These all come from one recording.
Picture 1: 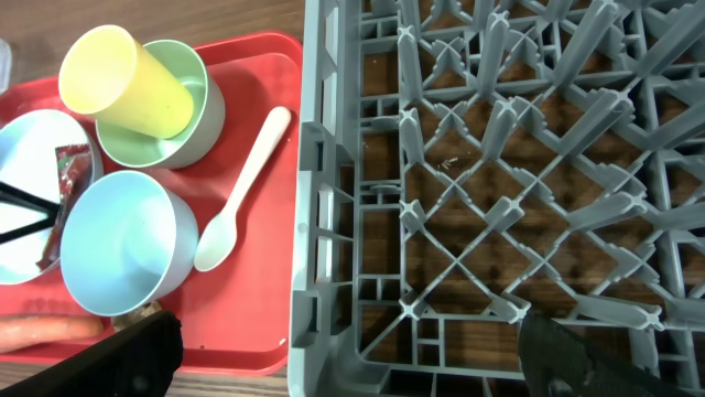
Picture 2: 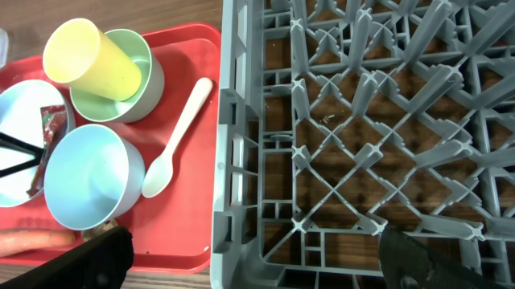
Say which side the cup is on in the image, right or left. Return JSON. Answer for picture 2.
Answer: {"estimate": "left"}
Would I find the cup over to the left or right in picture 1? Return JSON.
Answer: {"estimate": "left"}
